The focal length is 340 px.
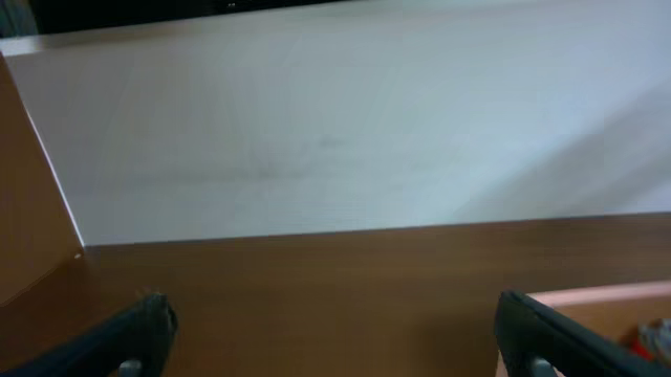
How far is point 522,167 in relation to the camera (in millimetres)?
577

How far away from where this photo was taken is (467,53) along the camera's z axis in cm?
51.4

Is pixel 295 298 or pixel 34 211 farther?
pixel 34 211

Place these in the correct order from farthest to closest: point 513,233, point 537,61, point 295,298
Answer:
point 513,233
point 537,61
point 295,298

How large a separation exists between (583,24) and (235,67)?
52.4 cm

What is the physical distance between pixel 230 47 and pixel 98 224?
1.430 ft

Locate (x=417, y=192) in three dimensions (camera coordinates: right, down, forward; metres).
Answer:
(0.143, 0.005, 0.603)

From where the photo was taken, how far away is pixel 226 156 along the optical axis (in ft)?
1.946

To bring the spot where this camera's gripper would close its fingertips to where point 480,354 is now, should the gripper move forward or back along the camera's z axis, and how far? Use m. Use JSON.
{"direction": "forward", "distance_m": 0.268}

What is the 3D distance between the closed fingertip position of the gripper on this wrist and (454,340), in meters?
0.347

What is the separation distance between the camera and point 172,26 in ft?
1.701

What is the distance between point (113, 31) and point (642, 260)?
857 millimetres

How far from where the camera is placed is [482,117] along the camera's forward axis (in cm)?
54.9

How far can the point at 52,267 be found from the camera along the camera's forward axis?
60.5cm

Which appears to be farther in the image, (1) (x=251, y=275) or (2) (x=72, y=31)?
(2) (x=72, y=31)

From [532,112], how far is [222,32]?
503mm

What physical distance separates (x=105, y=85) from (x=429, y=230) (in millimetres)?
603

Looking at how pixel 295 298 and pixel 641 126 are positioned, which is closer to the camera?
pixel 295 298

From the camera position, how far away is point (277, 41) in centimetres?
51.9

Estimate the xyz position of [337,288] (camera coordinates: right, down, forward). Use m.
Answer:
(0.000, 0.143, 0.489)

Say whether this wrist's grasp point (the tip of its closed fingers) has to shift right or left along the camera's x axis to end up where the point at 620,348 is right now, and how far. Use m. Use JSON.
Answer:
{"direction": "right", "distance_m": 0.054}

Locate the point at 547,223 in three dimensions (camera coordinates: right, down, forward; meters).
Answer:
(0.370, 0.060, 0.592)

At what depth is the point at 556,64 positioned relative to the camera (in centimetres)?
51.3

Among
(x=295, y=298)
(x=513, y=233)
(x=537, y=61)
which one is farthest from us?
(x=513, y=233)

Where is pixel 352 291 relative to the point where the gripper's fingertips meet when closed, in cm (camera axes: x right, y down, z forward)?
(2.4, 11.0, 38.3)

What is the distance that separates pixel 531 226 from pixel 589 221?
101mm

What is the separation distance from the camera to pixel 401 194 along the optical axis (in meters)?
0.606
